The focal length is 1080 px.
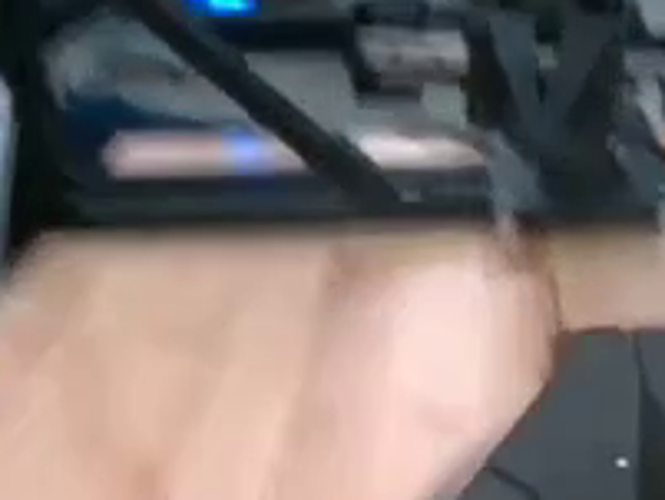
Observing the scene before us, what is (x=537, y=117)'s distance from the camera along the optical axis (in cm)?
43.9

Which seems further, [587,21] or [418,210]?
[418,210]

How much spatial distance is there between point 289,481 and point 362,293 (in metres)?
0.17

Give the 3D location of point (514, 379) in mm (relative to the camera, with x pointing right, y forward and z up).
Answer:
(94, 548, -66)

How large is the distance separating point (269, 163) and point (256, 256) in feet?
0.38

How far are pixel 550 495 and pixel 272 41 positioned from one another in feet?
3.38

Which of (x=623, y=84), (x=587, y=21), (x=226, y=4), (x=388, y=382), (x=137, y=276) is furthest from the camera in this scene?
(x=226, y=4)

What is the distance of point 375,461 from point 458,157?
0.33 m

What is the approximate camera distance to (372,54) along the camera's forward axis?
19.54 inches

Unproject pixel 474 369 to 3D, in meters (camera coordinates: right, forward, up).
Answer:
(0.075, 0.559, -0.062)

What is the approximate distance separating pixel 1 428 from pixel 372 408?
6.92 inches

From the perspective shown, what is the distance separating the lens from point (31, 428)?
0.55 metres

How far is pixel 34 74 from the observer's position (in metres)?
0.71

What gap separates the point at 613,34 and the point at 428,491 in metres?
0.21

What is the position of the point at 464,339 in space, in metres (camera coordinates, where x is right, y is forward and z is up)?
(0.073, 0.587, -0.049)

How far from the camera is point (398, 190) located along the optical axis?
2.393 feet

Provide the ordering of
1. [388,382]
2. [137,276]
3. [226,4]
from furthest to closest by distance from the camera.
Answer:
[226,4], [137,276], [388,382]

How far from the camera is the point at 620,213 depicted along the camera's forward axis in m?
0.69

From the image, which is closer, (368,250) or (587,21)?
(587,21)

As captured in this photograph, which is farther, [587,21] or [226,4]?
[226,4]

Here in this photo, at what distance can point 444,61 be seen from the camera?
0.49 metres

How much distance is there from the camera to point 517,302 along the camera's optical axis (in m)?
0.62

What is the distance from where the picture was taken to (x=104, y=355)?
611 millimetres
